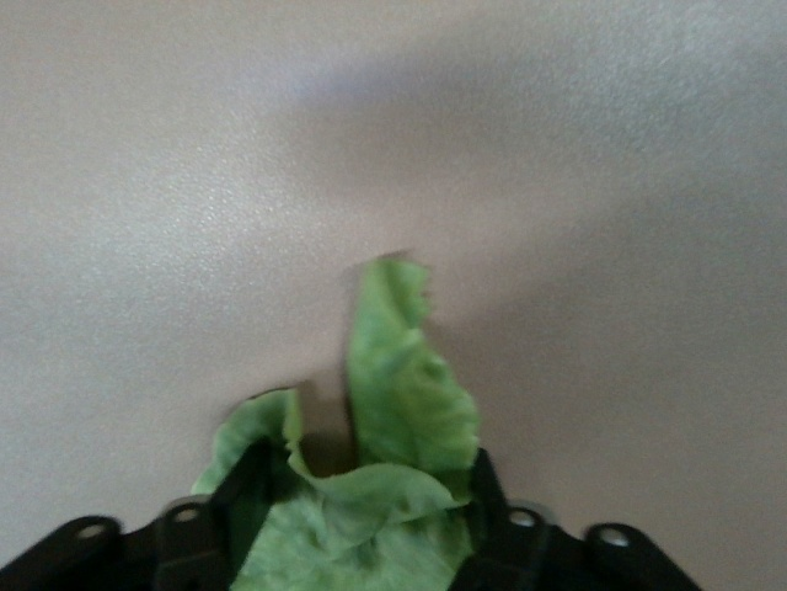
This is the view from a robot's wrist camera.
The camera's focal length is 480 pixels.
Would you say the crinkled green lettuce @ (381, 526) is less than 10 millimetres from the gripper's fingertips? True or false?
False

